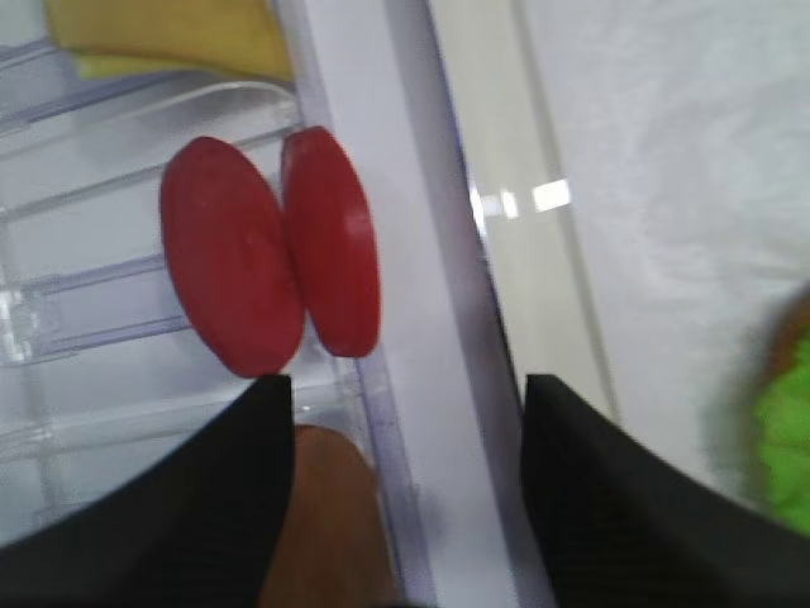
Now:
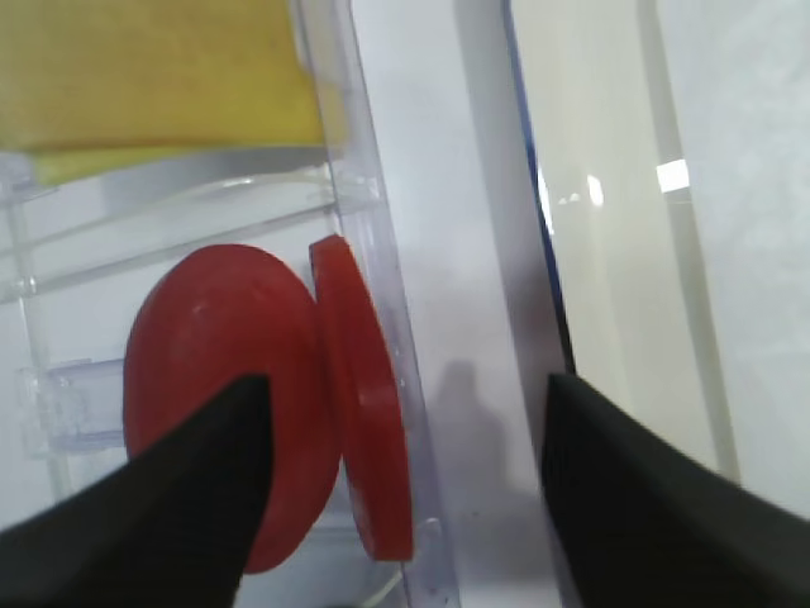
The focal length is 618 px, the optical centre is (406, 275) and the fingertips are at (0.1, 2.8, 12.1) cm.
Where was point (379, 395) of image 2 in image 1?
[360, 222]
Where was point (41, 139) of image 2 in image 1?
[85, 41]
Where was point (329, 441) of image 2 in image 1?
[296, 300]
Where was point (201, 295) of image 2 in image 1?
[208, 172]
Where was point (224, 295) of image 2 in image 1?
[221, 174]
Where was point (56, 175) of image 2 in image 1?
[89, 73]
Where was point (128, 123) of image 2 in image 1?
[146, 38]
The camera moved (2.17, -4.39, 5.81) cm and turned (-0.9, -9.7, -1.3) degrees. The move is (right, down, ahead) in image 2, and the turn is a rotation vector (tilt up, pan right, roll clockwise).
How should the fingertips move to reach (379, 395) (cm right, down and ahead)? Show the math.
Same point in image 1: (360, 222)
Lens distortion: small
Corrected for the turn = (360, 222) rotated by (0.9, 9.7, 1.3) degrees = (466, 212)
Parallax in y = 212 - 395 = -183 px
Pixels from centre = 212 - 275 = -63 px
Depth = (focal length * move down - pixels from centre * move ahead) / parallax = (618 * (-4.39) - (-63) * 5.81) / (-183) = (-2713.02 - (-366.03)) / (-183) = -2346.99 / (-183) = 12.8 cm
Right of the camera = (x - centre x) * depth / focal length = (379 - 406) * 12.8 / 618 = -0.6 cm
Down from the camera = (y - centre y) * depth / focal length = (395 - 275) * 12.8 / 618 = 2.5 cm
From the fingertips = (right, down, depth) - fingertips = (-0.6, 2.5, 12.8) - (0.1, 2.8, 12.1) = (-0.7, -0.3, 0.7) cm
Between the fingers? maybe
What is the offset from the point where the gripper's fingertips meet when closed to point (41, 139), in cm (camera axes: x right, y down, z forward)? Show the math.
Same point in image 1: (85, 41)
Lens distortion: small
Corrected for the turn = (85, 41) rotated by (0.9, 9.7, 1.3) degrees = (212, 40)
Parallax in x = 212 - 41 = 171 px
Pixels from centre = 212 - 406 = -194 px
Depth = (focal length * move right - pixels from centre * move ahead) / parallax = (618 * 2.17 - (-194) * 5.81) / 171 = (1341.06 - (-1127.14)) / 171 = 2468.2 / 171 = 14.4 cm
Right of the camera = (x - centre x) * depth / focal length = (41 - 406) * 14.4 / 618 = -8.5 cm
Down from the camera = (y - centre y) * depth / focal length = (139 - 275) * 14.4 / 618 = -3.2 cm
From the fingertips = (right, down, depth) - fingertips = (-8.5, -3.2, 14.4) - (0.1, 2.8, 12.1) = (-8.6, -6.0, 2.3) cm
Between the fingers? no
